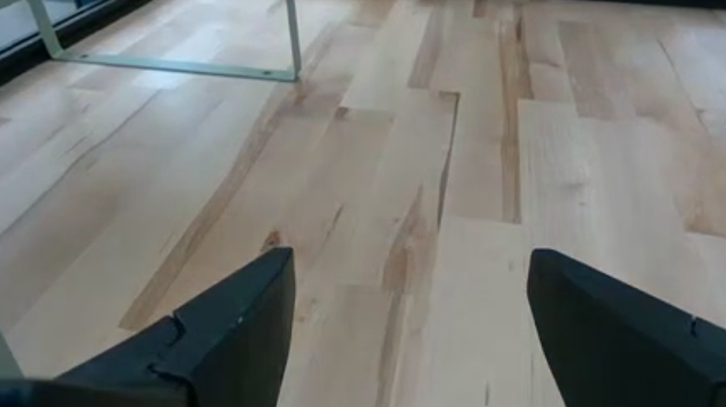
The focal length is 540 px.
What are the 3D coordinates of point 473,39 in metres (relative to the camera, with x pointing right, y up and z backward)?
(0.107, 0.160, -0.519)

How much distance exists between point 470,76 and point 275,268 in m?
0.39

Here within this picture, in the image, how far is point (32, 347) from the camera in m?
0.24

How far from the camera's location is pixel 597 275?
91mm

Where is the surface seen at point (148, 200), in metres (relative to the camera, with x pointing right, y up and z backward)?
(-0.125, 0.002, -0.317)

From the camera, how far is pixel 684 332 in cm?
7.1

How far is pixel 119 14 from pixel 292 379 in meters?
0.49

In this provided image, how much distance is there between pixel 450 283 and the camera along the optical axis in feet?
0.87

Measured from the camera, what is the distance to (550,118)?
0.40 metres

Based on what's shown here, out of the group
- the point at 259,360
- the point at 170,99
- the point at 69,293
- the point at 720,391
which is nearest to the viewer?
the point at 720,391

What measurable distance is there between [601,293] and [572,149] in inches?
11.87

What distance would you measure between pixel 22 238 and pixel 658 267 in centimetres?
33.2

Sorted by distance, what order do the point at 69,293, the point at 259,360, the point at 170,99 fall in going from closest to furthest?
1. the point at 259,360
2. the point at 69,293
3. the point at 170,99

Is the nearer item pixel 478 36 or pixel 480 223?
pixel 480 223

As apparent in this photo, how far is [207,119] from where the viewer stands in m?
0.39

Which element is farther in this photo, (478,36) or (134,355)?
(478,36)

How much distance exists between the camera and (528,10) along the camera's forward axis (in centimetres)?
58.8

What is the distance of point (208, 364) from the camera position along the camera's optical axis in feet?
0.21

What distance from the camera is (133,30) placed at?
0.53 meters

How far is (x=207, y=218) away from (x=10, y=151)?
0.525ft

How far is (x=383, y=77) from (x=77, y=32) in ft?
0.99

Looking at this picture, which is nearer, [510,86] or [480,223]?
[480,223]

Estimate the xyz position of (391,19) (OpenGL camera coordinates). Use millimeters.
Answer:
(30, 194, -561)
